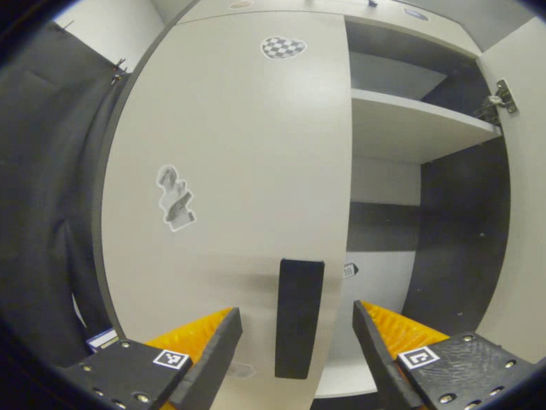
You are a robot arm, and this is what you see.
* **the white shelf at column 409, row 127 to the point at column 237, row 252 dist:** 27 cm
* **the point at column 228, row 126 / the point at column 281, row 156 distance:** 6 cm
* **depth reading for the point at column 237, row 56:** 20 cm
